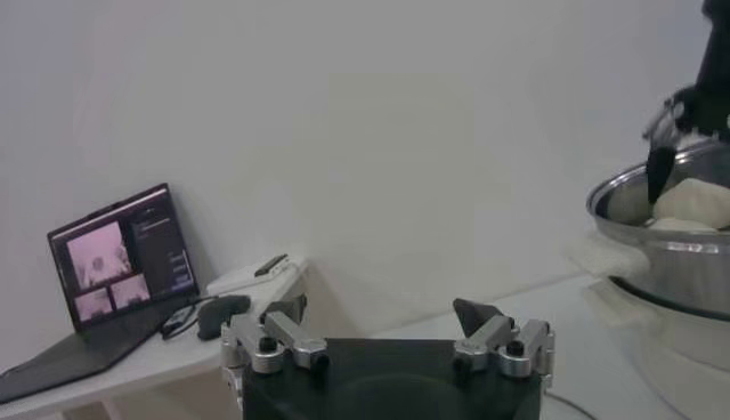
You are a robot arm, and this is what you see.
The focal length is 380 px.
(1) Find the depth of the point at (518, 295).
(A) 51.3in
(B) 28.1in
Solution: (B)
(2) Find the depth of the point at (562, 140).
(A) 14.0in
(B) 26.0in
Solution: (B)
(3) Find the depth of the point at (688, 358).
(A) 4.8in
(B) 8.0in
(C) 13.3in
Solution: (C)
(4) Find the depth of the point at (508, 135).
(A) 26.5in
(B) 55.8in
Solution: (A)
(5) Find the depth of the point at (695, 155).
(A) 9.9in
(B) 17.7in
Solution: (B)
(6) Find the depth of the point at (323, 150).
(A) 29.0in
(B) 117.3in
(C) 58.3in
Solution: (A)
